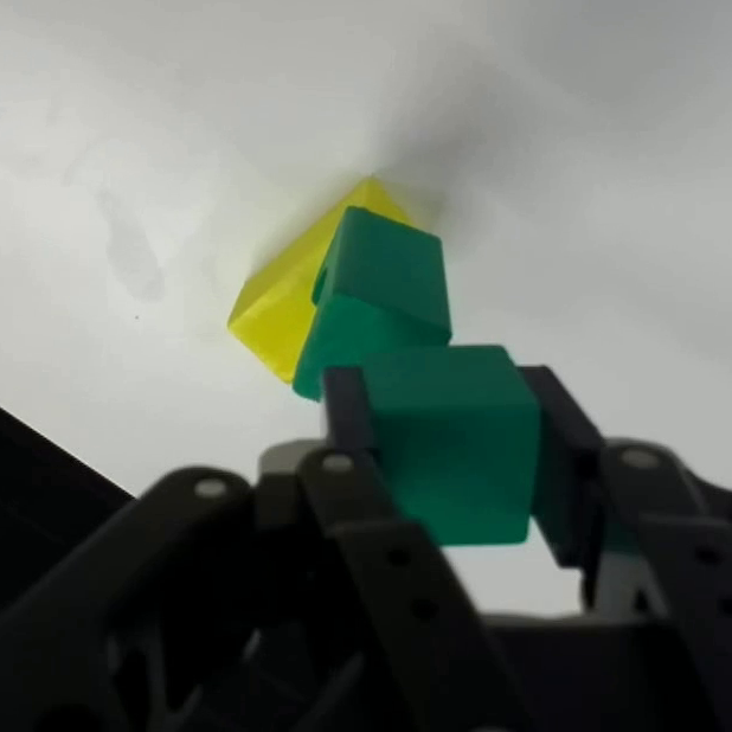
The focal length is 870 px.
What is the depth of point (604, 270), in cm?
27.8
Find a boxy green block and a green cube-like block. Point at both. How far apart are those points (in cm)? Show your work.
Boxy green block: at (380, 283), depth ≈ 20.7 cm
Green cube-like block: at (454, 404), depth ≈ 15.0 cm
Gap in the image plane ≈ 2.4 cm
Depth gap = 20.7 - 15.0 = 5.7 cm
Distance = √(gap in the image plane² + depth gap²) = √(2.4² + 5.7²) = 6.2 cm
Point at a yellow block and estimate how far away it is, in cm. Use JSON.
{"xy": [275, 309], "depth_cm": 26.5}
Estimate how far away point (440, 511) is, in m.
0.153
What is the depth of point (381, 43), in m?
0.256
